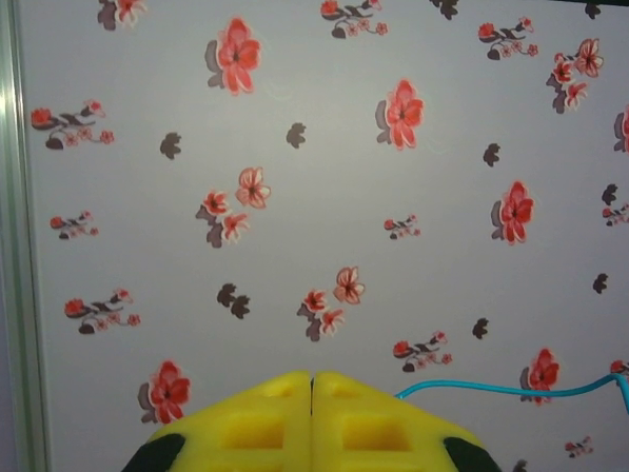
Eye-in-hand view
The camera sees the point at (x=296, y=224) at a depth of 71.1 cm.
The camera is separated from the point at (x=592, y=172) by 80.0 cm.
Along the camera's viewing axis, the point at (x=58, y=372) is 66.1 cm out.
